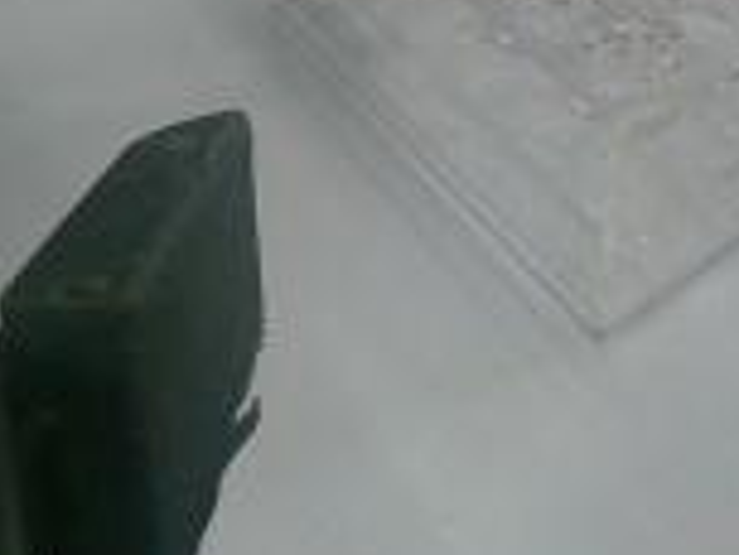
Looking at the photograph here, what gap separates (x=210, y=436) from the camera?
8.9 cm

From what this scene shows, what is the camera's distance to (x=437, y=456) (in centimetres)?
23.4

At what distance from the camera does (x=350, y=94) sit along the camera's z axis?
297 mm

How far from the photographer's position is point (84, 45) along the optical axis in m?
0.320

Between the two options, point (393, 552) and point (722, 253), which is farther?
point (722, 253)

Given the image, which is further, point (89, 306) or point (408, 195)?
point (408, 195)

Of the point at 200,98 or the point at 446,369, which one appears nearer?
the point at 446,369

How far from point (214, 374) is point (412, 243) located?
0.178 m

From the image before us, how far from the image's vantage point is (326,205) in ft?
0.905

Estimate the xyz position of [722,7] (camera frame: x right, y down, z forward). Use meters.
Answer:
(0.071, -0.054, 0.202)

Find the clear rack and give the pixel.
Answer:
(586,31)

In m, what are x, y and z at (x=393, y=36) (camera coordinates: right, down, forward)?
(0.007, -0.063, 0.271)

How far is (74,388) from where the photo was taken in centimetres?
7.5

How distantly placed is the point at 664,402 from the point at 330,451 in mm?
75

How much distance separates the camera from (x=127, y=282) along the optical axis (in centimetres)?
7.5

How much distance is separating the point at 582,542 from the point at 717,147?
0.092 meters

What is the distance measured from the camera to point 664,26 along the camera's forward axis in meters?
0.201
